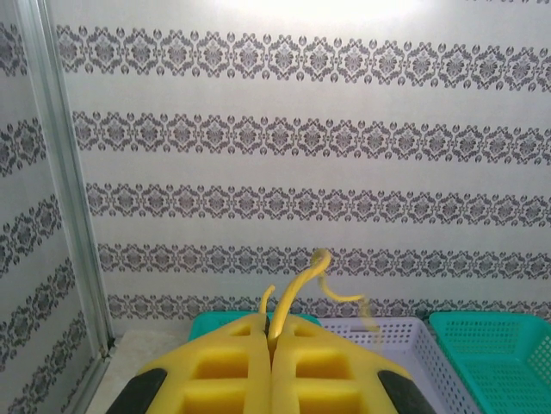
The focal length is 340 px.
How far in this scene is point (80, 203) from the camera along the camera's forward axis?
64.1 centimetres

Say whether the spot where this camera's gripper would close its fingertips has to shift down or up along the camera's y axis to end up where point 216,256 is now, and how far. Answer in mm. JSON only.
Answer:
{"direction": "down", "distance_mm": 66}

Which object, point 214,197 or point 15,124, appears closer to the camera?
point 15,124

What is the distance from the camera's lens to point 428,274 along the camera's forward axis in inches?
29.90

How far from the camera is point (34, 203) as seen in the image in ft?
1.815

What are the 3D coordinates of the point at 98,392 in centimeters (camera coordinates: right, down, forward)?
(-33.2, 35.5, 65.0)

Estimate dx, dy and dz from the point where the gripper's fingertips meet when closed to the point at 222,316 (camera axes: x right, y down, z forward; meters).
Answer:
(-0.100, 0.190, 0.621)

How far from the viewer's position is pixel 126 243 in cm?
70.7

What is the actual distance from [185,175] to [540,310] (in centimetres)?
88.4

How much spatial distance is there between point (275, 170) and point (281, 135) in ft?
0.219

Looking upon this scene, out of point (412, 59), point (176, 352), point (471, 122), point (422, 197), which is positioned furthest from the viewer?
point (422, 197)

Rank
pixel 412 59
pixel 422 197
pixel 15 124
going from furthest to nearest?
pixel 422 197, pixel 412 59, pixel 15 124

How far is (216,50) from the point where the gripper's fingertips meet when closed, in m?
0.565

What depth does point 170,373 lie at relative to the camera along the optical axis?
6.3cm

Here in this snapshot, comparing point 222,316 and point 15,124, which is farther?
point 222,316

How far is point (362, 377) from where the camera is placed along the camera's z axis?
6.2 centimetres

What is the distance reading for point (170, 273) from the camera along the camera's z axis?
74.2cm

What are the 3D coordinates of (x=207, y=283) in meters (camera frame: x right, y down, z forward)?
(-0.139, 0.163, 0.754)

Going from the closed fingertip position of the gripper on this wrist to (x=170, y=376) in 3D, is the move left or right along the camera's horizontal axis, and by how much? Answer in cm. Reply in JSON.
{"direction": "left", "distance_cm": 1.9}

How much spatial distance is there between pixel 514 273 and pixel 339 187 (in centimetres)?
46.8

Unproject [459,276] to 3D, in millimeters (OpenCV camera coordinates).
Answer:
(431, 151, 763)

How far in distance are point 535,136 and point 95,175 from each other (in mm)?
841

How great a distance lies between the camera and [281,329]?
0.081m

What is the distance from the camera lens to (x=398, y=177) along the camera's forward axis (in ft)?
2.179

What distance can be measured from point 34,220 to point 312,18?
0.565m

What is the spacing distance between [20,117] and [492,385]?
1.004 metres

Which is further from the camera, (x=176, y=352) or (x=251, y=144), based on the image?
(x=251, y=144)
